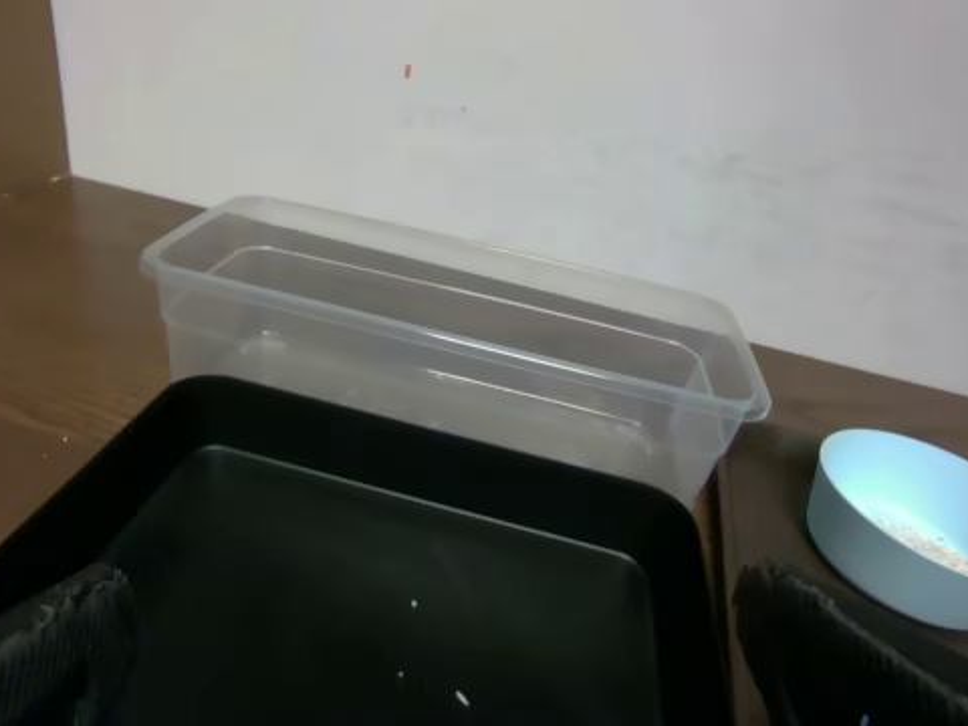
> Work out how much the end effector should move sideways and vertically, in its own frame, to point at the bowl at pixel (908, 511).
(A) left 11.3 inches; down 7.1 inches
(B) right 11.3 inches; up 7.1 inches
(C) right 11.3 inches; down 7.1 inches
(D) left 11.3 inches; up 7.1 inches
C
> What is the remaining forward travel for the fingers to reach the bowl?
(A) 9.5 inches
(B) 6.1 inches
A
